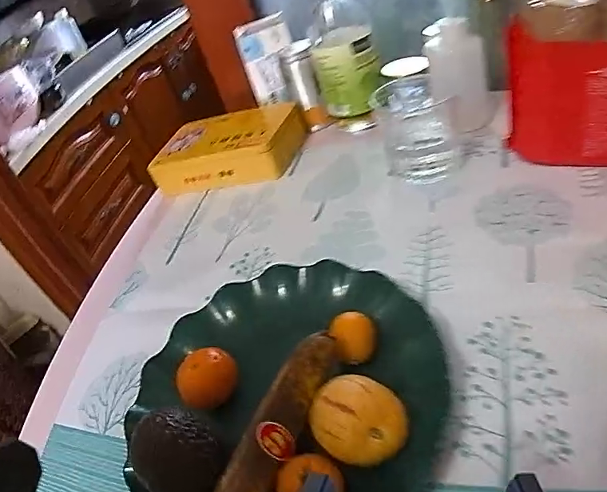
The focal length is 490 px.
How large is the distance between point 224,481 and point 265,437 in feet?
0.120

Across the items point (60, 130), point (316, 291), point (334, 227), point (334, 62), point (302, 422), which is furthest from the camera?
point (60, 130)

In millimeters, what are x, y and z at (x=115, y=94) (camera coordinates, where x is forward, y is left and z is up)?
(1508, 643, 527)

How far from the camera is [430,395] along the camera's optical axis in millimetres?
277

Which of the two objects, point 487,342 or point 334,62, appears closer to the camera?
point 487,342

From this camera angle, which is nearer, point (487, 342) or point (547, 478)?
point (547, 478)

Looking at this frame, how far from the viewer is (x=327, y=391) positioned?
266 millimetres

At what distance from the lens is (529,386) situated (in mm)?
277

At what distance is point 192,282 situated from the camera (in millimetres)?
474

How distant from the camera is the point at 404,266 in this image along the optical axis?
39.2 cm

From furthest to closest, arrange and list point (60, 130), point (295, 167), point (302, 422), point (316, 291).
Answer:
1. point (60, 130)
2. point (295, 167)
3. point (316, 291)
4. point (302, 422)

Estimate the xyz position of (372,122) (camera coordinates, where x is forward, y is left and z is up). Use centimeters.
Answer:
(57.6, -7.7, 15.1)

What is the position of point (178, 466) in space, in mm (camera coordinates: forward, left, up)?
(267, 81, -127)

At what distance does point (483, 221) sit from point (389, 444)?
0.748 ft

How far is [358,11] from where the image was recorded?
51.7 centimetres

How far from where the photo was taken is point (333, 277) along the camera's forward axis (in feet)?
1.233

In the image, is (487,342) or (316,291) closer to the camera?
(487,342)

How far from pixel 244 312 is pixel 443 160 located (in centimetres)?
23.7

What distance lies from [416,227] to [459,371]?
0.154m

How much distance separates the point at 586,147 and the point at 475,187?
0.378 ft

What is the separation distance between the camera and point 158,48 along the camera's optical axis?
66.76 inches

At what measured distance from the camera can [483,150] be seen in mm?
483

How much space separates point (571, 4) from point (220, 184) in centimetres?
42.4
